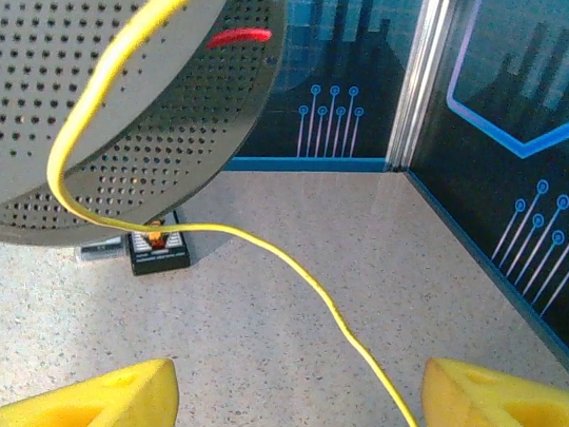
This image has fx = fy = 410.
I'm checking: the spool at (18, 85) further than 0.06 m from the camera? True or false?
True.
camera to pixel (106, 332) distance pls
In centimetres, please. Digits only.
41.4
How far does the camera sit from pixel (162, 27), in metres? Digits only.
0.109
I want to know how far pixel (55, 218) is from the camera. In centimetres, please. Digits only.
16.9
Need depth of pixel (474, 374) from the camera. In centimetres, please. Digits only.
7.8
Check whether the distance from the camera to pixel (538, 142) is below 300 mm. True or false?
False.
